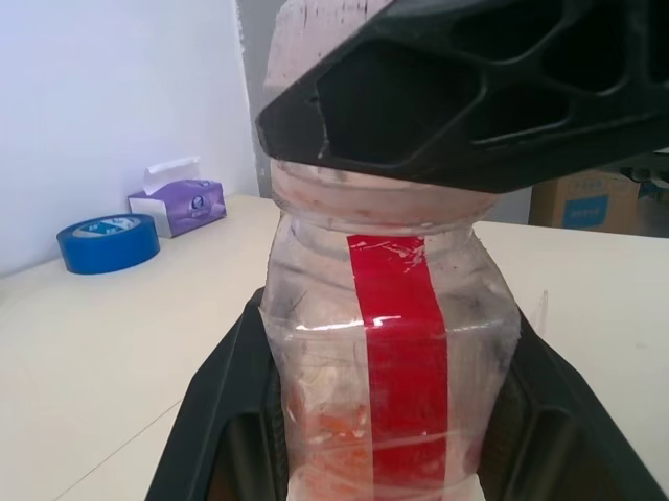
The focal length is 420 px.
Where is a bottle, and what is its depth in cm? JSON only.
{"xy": [391, 317], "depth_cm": 5.9}
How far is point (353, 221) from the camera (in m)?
0.061
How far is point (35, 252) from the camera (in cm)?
54.6
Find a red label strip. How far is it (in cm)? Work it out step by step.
Position in the image: (408, 355)
Endpoints: (369, 368), (446, 360)
Size in the image = √((446 − 369)² + (368 − 360)²) = 77 px
True size ≈ 1.1 cm
Distance = focal length × true size / size in the image = 420 × 1.1 / 77 = 6.0 cm
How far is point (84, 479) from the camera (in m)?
0.235
